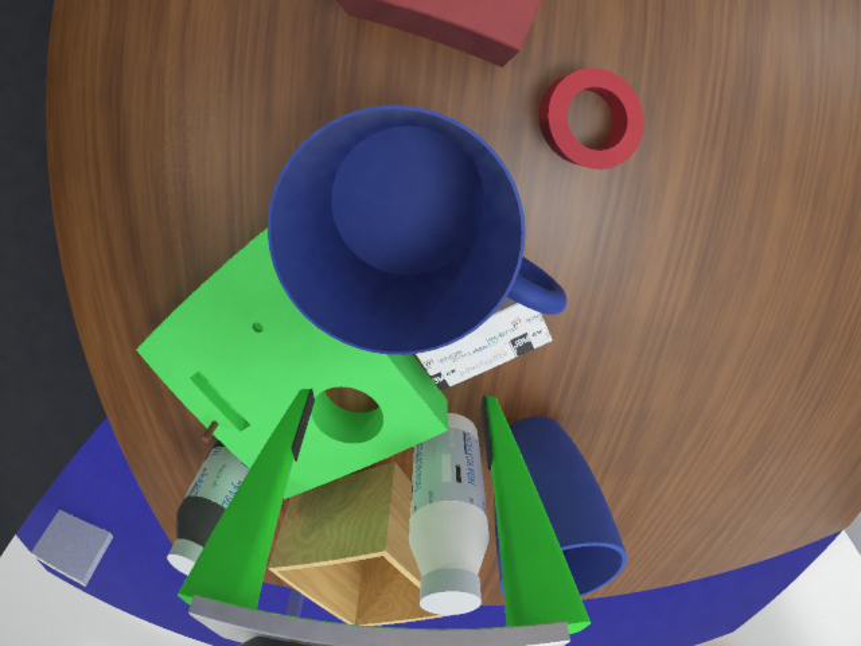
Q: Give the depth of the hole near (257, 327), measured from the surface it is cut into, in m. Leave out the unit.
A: 0.004
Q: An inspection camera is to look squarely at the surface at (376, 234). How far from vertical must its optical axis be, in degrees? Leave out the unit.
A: 0
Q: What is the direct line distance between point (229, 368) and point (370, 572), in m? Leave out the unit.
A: 0.242
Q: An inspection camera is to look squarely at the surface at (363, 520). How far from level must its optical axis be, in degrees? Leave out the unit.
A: 0
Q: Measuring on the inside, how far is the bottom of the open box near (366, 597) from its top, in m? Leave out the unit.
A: 0.074
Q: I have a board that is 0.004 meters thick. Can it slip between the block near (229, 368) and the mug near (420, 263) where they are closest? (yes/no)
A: Yes
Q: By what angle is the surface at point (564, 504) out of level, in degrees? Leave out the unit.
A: 89
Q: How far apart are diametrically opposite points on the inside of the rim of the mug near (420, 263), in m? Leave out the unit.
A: 0.088
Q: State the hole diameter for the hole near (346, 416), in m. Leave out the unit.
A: 0.044
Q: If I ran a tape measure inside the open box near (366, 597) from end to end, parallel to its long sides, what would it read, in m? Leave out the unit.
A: 0.104
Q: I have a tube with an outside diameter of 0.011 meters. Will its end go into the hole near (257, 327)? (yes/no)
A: No
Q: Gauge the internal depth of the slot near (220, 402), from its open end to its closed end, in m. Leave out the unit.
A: 0.010
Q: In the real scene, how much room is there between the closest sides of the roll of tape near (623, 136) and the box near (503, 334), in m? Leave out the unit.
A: 0.072
